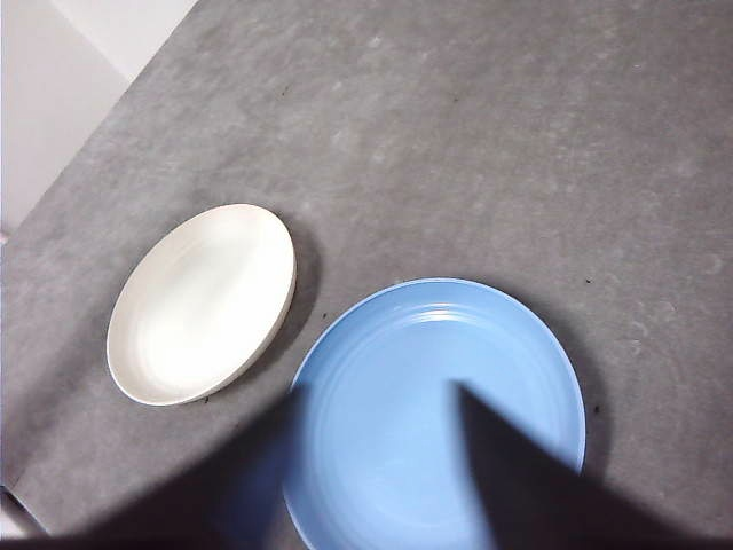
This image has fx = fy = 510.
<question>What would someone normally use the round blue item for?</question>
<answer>Serving or holding food.</answer>
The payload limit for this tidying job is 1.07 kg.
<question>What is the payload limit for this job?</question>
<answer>The payload limit is 1.07 kg.</answer>
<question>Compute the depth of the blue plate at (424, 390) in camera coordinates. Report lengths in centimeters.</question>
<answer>35.1 cm</answer>
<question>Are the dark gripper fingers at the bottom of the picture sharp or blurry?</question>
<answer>They look blurry.</answer>
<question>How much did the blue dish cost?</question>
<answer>Can't tell from the photo.</answer>
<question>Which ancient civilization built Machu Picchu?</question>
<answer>The Inca.</answer>
